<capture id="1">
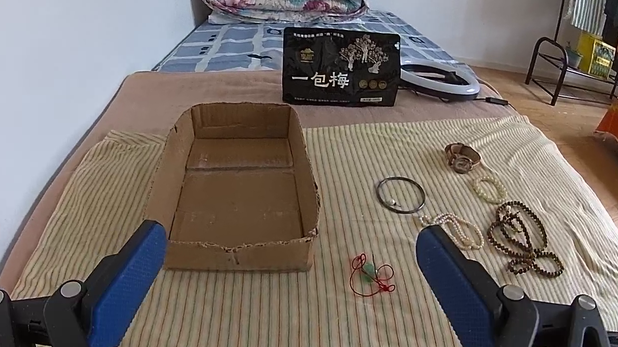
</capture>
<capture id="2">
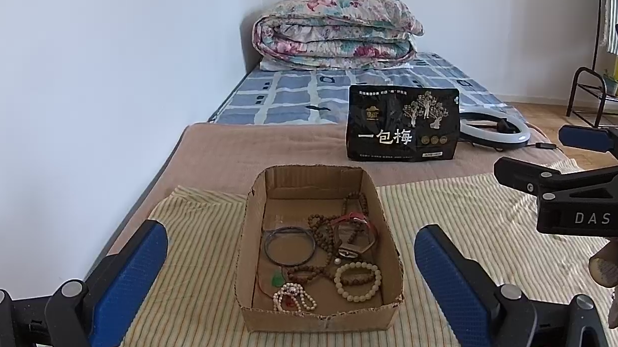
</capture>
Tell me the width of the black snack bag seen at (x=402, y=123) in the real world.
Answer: around 15.0 cm
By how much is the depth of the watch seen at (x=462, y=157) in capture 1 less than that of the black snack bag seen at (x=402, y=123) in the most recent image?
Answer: 15.5 cm
